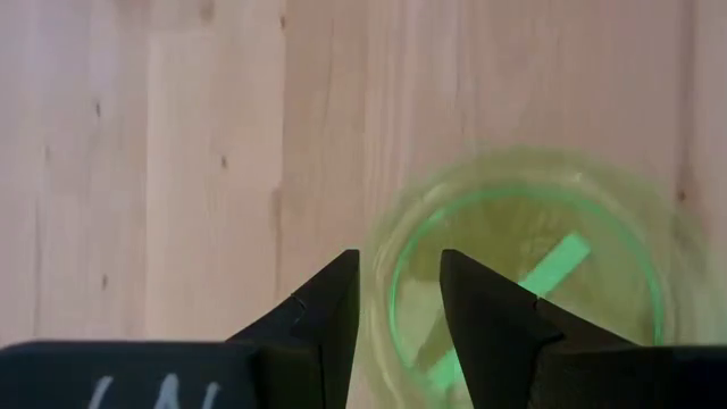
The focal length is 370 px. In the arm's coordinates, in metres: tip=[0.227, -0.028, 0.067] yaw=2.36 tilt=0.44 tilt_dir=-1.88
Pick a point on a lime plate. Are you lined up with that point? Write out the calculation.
Lime plate: at (534, 273)
Spot straight below the gripper: (419, 252)
Offset right in the picture: about 0.053 m
Offset up in the picture: about -0.009 m
Picture right, in the arm's axes = (cos(yaw), sin(yaw)) = (cos(2.36), sin(2.36)) = (-0.710, 0.704)
Picture up, in the arm's axes = (-sin(yaw), cos(yaw)) = (-0.704, -0.710)
Move = offset right * picture right + offset up * picture up = 0.053 * (-0.710, 0.704) + (-0.009) * (-0.704, -0.710) = (-0.031, 0.044) m
New position = tip + move = (0.227, -0.028) + (-0.031, 0.044) = (0.196, 0.016) m
Distance to move = sqrt((-0.031)^2 + 0.044^2) = 0.054 m
Lined up (within 0.02 m)? 0.054 >= 0.02, so no
